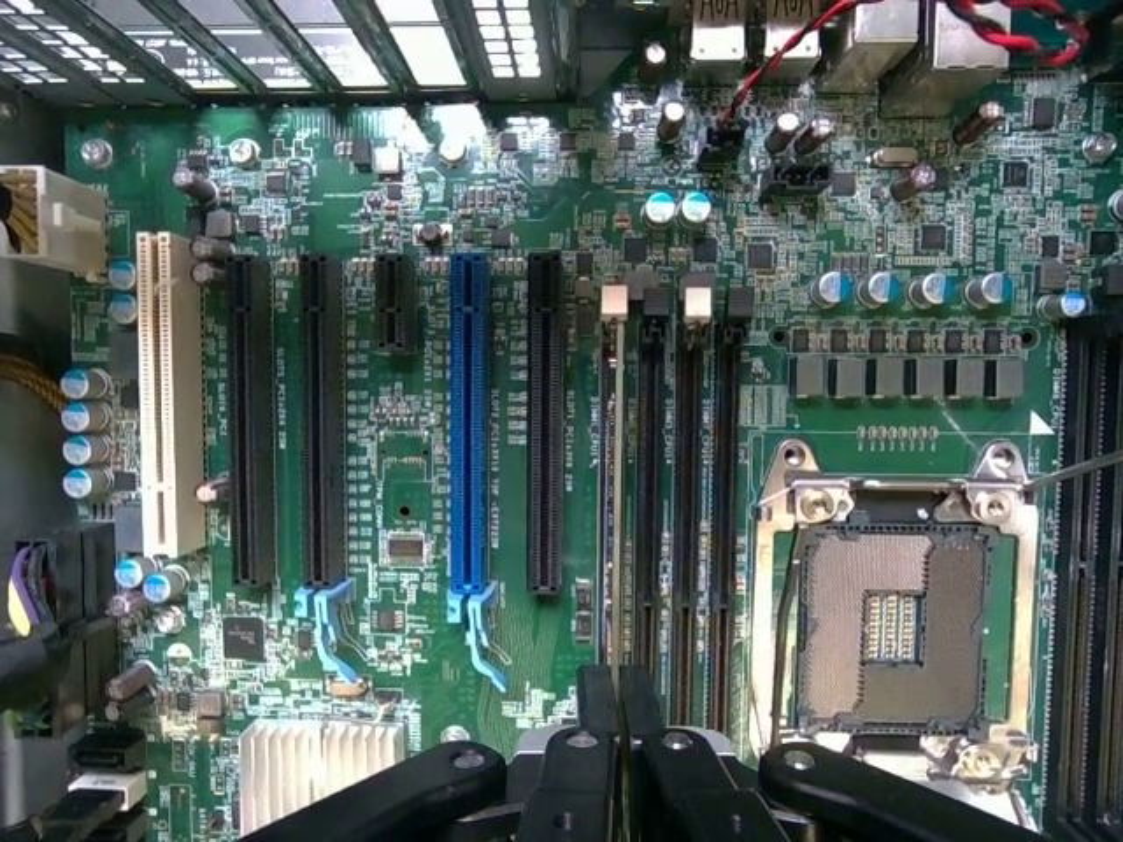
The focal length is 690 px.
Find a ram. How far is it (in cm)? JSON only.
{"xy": [613, 493], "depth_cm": 18.6}
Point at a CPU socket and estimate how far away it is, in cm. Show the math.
Location: (895, 614)
Opposite edges: (751, 590), (1034, 616)
Span in the image = sqrt((1034 - 751)^2 + (616 - 590)^2) = 284 px
Actual span: about 7.8 cm
Depth = focal length * actual span / span in the image = 690 * 7.8 / 284 = 19.0 cm
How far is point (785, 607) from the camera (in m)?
0.189
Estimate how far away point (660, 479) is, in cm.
18.9
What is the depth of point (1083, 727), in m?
0.187
